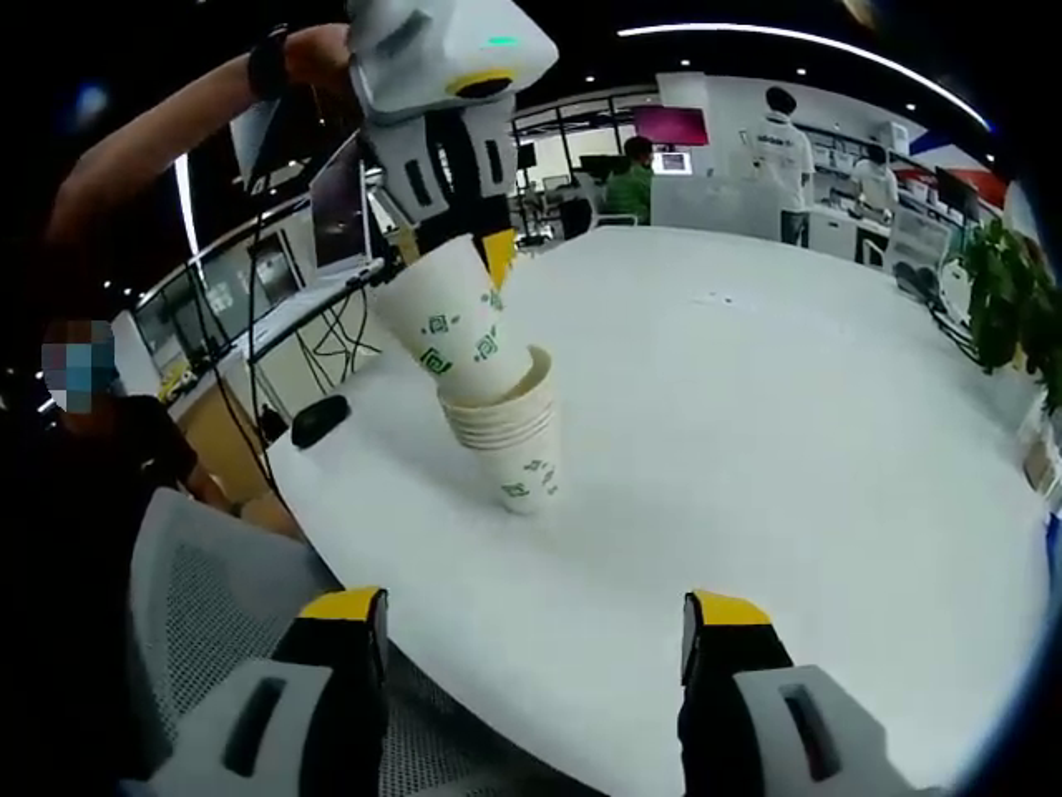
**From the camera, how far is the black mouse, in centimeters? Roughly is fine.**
42

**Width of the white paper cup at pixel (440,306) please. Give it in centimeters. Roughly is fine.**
6

